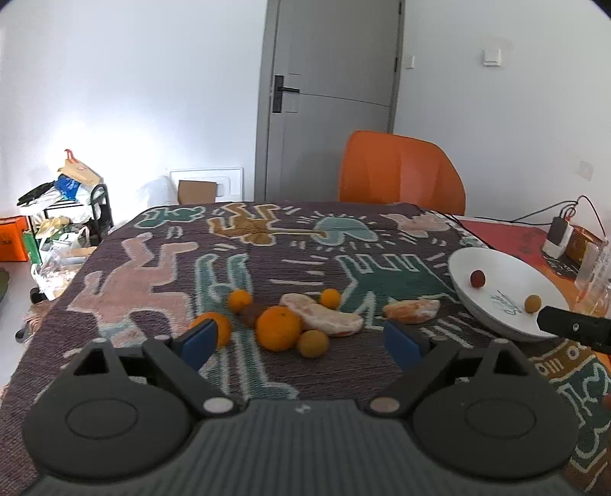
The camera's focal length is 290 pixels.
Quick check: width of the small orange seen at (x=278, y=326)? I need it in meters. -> 0.041 meters
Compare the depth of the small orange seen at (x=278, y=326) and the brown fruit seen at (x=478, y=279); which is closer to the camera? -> the small orange
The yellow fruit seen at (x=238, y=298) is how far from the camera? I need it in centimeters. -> 27.9 centimeters
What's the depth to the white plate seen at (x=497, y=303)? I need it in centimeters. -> 32.3 centimeters
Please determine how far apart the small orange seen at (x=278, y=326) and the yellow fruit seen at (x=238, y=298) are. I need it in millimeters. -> 62 millimeters
